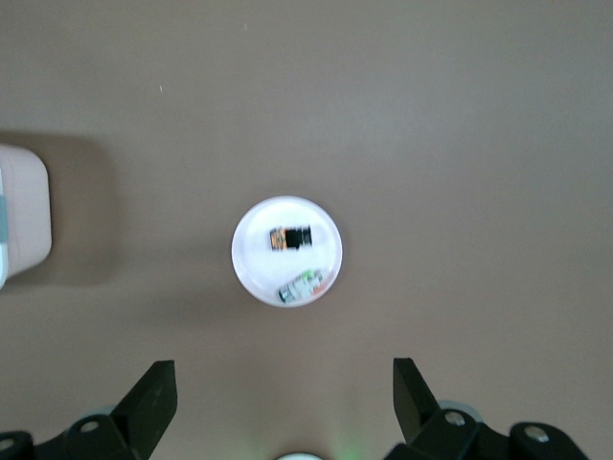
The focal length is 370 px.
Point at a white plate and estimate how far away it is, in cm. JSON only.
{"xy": [264, 270], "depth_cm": 63.9}
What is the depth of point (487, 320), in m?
0.657
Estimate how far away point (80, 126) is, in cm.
60.7
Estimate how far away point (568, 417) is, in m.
0.687
